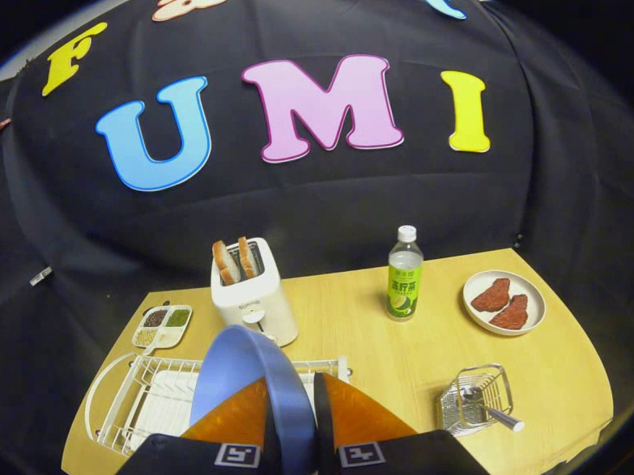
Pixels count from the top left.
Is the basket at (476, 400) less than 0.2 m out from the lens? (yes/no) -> no
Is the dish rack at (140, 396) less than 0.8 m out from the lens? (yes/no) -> yes
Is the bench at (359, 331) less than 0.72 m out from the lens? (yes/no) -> yes
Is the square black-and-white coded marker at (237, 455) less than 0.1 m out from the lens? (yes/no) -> yes
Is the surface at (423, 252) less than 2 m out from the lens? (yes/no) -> yes
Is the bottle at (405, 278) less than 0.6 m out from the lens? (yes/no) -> yes
